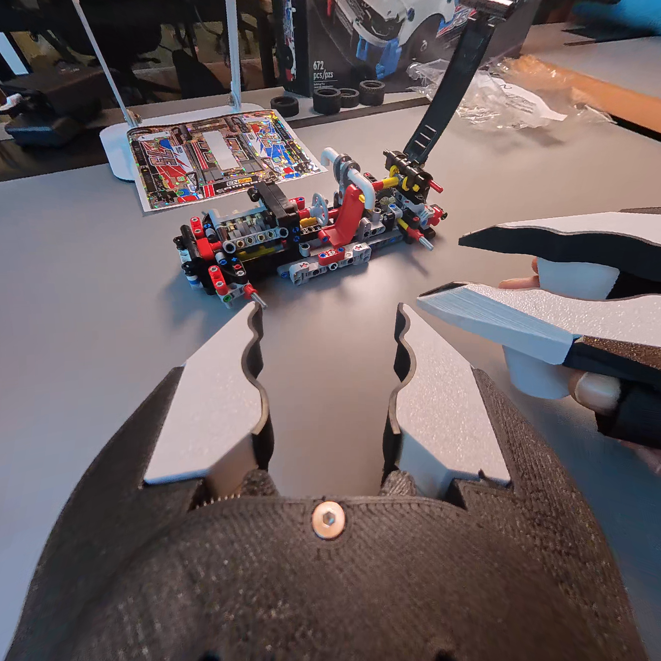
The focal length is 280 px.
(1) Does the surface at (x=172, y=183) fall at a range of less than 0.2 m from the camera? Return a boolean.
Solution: False
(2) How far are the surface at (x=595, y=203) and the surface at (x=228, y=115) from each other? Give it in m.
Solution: 0.461 m.
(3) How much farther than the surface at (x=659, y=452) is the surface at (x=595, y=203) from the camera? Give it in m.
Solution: 0.175 m.
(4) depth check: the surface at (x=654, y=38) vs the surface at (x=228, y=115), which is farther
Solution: The surface at (x=654, y=38).
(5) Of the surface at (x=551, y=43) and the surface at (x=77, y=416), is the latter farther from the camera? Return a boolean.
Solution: False
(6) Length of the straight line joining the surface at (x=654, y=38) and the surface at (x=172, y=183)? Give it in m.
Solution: 1.071 m.
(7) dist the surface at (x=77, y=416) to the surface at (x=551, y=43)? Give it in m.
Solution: 0.954 m.
